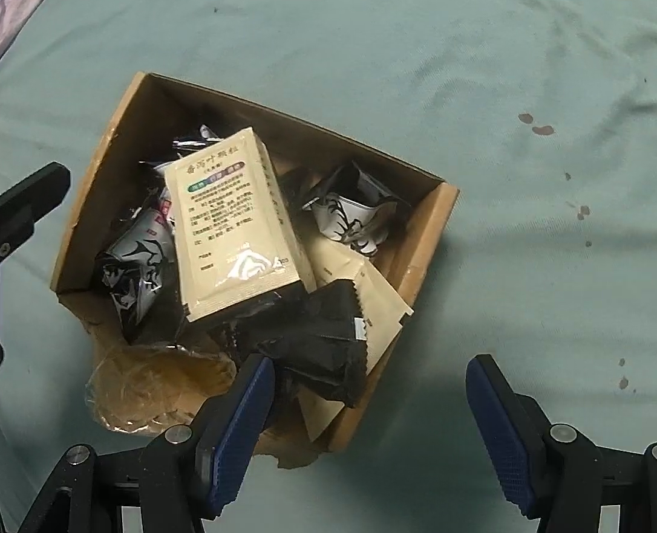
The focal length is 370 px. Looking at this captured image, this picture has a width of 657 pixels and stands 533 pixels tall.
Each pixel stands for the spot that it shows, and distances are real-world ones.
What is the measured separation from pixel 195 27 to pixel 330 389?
256 mm

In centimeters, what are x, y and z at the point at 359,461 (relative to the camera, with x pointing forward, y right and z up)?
(19.6, 1.5, -11.2)

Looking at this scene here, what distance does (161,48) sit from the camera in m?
0.227

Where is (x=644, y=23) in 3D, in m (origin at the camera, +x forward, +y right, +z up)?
(0.165, 0.235, 0.190)

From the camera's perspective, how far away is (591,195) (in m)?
0.177

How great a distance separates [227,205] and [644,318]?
23.6cm

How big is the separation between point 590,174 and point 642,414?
15.8 cm

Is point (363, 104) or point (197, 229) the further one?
point (363, 104)

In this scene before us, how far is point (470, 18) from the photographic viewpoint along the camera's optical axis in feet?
0.626

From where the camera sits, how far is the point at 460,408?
0.188 m

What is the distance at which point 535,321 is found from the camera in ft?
0.596

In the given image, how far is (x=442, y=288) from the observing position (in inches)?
7.55

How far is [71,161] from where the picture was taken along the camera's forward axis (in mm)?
237

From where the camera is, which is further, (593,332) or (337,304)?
(593,332)

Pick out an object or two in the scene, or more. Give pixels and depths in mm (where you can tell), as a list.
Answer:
- open cardboard box (421,242)
- black packet (310,339): 129 mm
- cream packet (231,225)

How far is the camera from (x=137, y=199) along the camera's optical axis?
0.630ft

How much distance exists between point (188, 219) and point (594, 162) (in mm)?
218

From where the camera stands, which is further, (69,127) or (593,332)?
(69,127)
